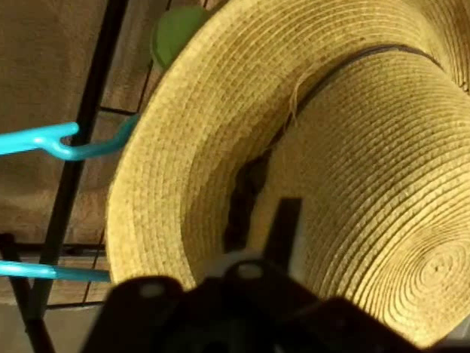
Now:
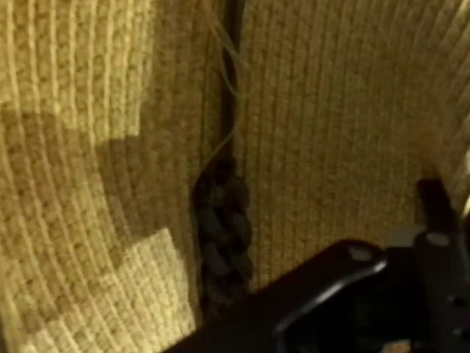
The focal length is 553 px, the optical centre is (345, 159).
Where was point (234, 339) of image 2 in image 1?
on the gripper
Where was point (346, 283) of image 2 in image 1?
on the gripper
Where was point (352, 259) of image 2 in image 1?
on the gripper
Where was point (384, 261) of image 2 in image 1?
on the gripper
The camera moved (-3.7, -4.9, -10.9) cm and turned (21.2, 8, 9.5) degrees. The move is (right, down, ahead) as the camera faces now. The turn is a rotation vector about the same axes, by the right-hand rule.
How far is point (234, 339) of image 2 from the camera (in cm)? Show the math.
In image 1: it moves with the camera, so can't triangulate
Depth ≈ 9.3 cm
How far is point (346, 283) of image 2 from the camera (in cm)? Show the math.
In image 1: it moves with the camera, so can't triangulate
Depth ≈ 11.0 cm
